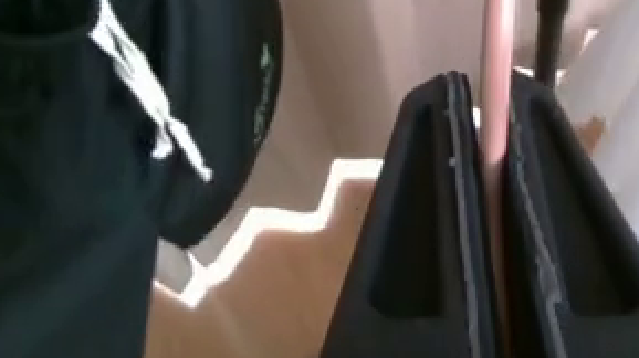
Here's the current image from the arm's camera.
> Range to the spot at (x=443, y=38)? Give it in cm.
~120.6cm.
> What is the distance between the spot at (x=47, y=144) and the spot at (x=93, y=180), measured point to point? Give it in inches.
~2.0in.
